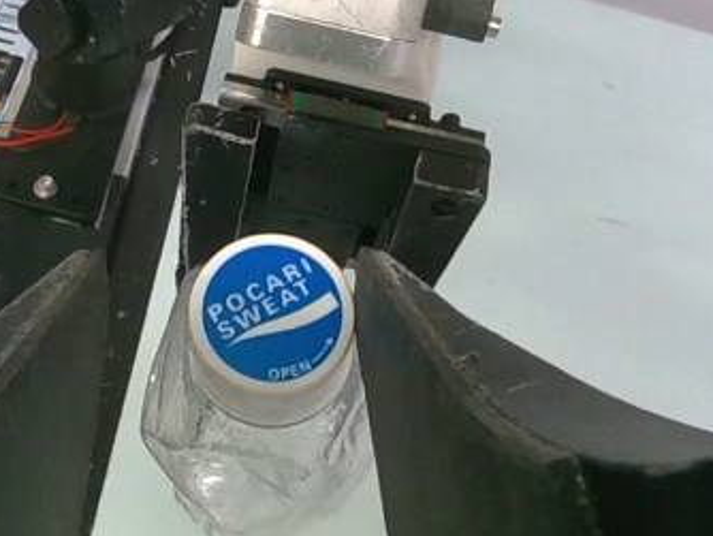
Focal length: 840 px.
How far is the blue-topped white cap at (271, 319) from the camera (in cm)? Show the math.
True size ≈ 3.3 cm
Opposite edges: (271, 235), (271, 423)
Size in pixels = 423 - 235 = 188 px
Depth = focal length * true size / size in pixels = 840 * 3.3 / 188 = 14.7 cm
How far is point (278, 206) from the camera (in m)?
0.276
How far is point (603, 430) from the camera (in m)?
0.070
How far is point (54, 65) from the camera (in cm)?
49.9
